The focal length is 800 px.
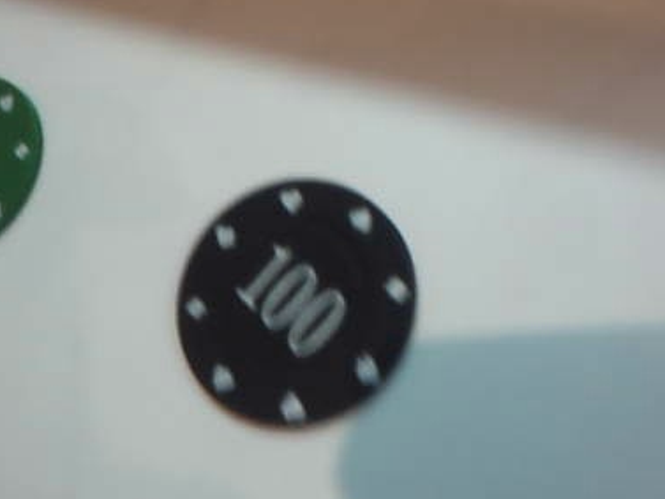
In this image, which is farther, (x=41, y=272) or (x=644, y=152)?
(x=41, y=272)

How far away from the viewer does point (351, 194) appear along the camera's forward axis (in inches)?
4.98

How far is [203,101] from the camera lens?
5.57 inches

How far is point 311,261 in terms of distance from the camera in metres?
0.125

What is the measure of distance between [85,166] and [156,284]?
0.029 m

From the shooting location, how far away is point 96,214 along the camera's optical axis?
0.141 meters

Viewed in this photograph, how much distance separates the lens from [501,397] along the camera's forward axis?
0.112 metres

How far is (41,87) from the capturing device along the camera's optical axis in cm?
15.4

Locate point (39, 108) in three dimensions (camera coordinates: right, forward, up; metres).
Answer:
(-0.057, 0.153, 0.028)

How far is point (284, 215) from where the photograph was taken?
0.129 m

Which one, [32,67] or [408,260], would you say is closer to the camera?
[408,260]

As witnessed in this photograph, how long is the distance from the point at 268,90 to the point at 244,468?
0.063 metres

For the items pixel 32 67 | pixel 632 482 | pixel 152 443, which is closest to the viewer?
pixel 632 482

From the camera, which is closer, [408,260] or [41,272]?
[408,260]

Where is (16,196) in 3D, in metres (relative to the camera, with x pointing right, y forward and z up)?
(-0.059, 0.146, 0.010)

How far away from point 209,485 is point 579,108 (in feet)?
0.256

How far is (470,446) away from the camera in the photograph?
0.111m

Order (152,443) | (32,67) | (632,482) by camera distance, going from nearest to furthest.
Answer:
(632,482) → (152,443) → (32,67)

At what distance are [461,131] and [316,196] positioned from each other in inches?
0.96

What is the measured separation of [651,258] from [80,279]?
90 mm

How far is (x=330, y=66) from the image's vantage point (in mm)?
136

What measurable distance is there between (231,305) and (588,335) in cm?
5.2

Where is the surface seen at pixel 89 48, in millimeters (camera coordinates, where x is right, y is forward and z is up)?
(-48, 154, 40)
